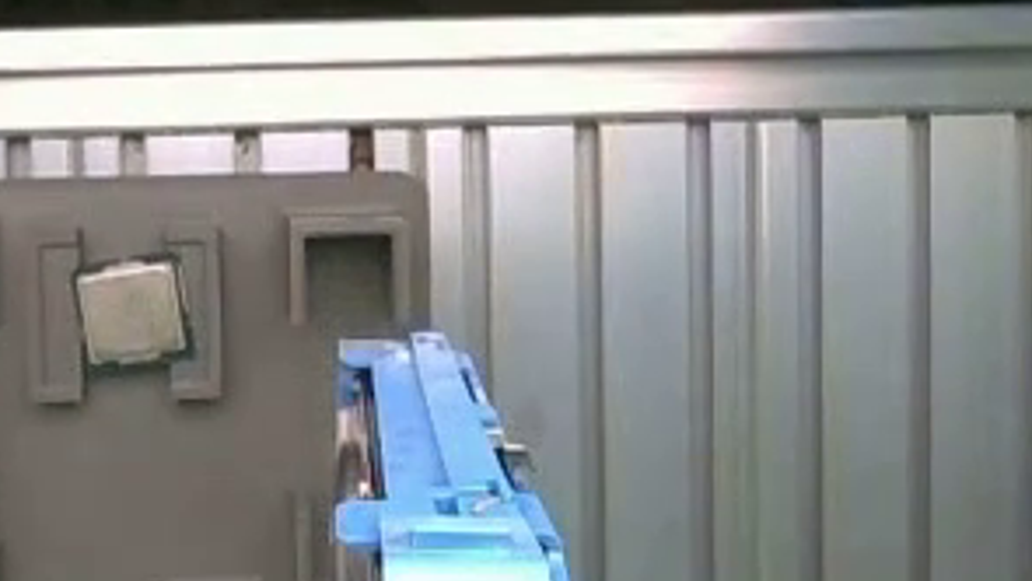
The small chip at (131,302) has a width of 35 millimetres.
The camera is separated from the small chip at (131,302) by 463 millimetres.
